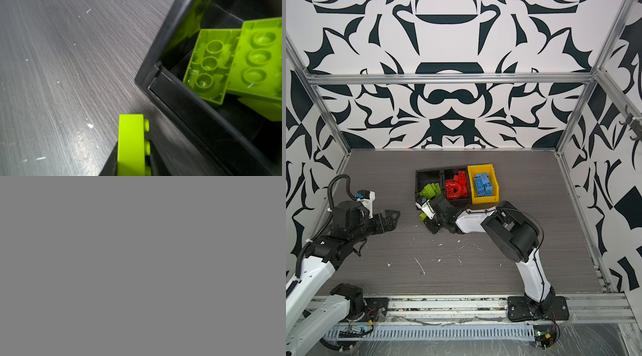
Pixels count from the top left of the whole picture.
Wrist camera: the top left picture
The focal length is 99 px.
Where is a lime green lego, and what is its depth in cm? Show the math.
Position in the image: (131, 141)
Opposite edges: (117, 145), (150, 145)
Span in the image = 150 - 117 = 33 px
Actual span ~ 2.4 cm
Distance = focal length * actual span / span in the image = 99 * 2.4 / 33 = 7.2 cm
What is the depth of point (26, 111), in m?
0.122
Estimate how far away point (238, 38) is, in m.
0.088
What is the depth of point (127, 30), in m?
0.150
